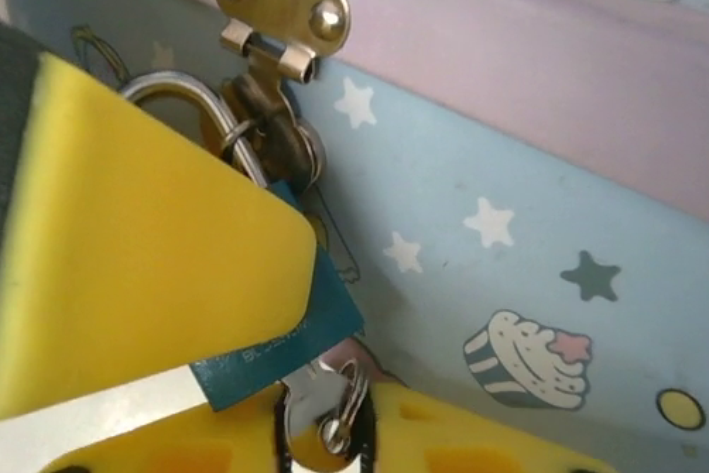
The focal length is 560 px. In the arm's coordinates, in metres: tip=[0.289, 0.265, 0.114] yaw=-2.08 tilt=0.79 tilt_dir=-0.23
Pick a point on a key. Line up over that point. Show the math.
Key: pixel (322, 411)
Going straight down, the gripper lands at: (327, 409)
Gap right in the image ~ 0.004 m
Gap up in the image ~ 0.000 m
Image right, in the arm's axes = (cos(yaw), sin(yaw)) = (cos(-2.08), sin(-2.08)) = (-0.487, -0.873)
Image up, in the arm's axes = (-sin(yaw), cos(yaw)) = (0.873, -0.487)
Move = gap right * image right + gap up * image up = 0.004 * (-0.487, -0.873) + 0.000 * (0.873, -0.487) = (-0.002, -0.003) m
New position = tip + move = (0.289, 0.265) + (-0.002, -0.003) = (0.287, 0.262) m
Length of the move = sqrt((-0.002)**2 + (-0.003)**2) = 0.004 m
Lined up to begin with (within 0.02 m)? 0.004 < 0.02, so yes
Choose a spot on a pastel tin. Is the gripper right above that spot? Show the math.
Pastel tin: pixel (548, 196)
Going straight down, the gripper lands at: (327, 409)
Gap right in the image ~ 0.035 m
Gap up in the image ~ 0.025 m
Image right, in the arm's axes = (cos(yaw), sin(yaw)) = (cos(-2.08), sin(-2.08)) = (-0.487, -0.873)
Image up, in the arm's axes = (-sin(yaw), cos(yaw)) = (0.873, -0.487)
Move = gap right * image right + gap up * image up = 0.035 * (-0.487, -0.873) + 0.025 * (0.873, -0.487) = (0.005, -0.043) m
New position = tip + move = (0.289, 0.265) + (0.005, -0.043) = (0.294, 0.222) m
Length of the move = sqrt(0.005**2 + (-0.043)**2) = 0.043 m
Lined up (within 0.02 m)? 0.043 >= 0.02, so no
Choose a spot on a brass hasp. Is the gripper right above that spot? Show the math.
Brass hasp: pixel (280, 6)
Going straight down, the gripper lands at: (327, 409)
Gap right in the image ~ 0.004 m
Gap up in the image ~ 0.052 m
Image right, in the arm's axes = (cos(yaw), sin(yaw)) = (cos(-2.08), sin(-2.08)) = (-0.487, -0.873)
Image up, in the arm's axes = (-sin(yaw), cos(yaw)) = (0.873, -0.487)
Move = gap right * image right + gap up * image up = 0.004 * (-0.487, -0.873) + 0.052 * (0.873, -0.487) = (0.043, -0.029) m
New position = tip + move = (0.289, 0.265) + (0.043, -0.029) = (0.332, 0.236) m
Length of the move = sqrt(0.043**2 + (-0.029)**2) = 0.052 m
Lined up (within 0.02 m)? 0.052 >= 0.02, so no
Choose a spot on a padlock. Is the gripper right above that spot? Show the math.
Padlock: pixel (319, 312)
Going straight down, the gripper lands at: (327, 409)
Gap right in the image ~ 0.005 m
Gap up in the image ~ 0.013 m
Image right, in the arm's axes = (cos(yaw), sin(yaw)) = (cos(-2.08), sin(-2.08)) = (-0.487, -0.873)
Image up, in the arm's axes = (-sin(yaw), cos(yaw)) = (0.873, -0.487)
Move = gap right * image right + gap up * image up = 0.005 * (-0.487, -0.873) + 0.013 * (0.873, -0.487) = (0.009, -0.011) m
New position = tip + move = (0.289, 0.265) + (0.009, -0.011) = (0.298, 0.254) m
Length of the move = sqrt(0.009**2 + (-0.011)**2) = 0.014 m
Lined up (within 0.02 m)? 0.014 < 0.02, so yes
